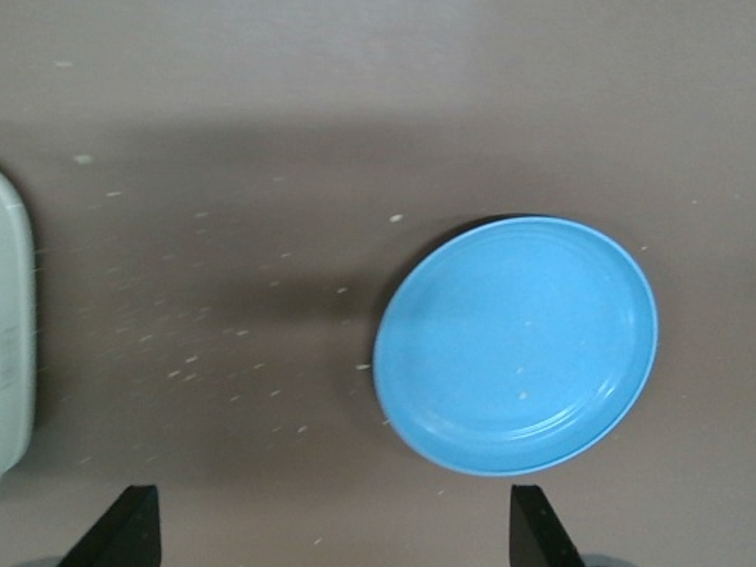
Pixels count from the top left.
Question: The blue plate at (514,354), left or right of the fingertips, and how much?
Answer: 0.111 metres to the right

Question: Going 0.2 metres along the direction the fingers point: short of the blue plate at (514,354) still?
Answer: yes

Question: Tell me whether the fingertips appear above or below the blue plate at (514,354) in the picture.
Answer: below

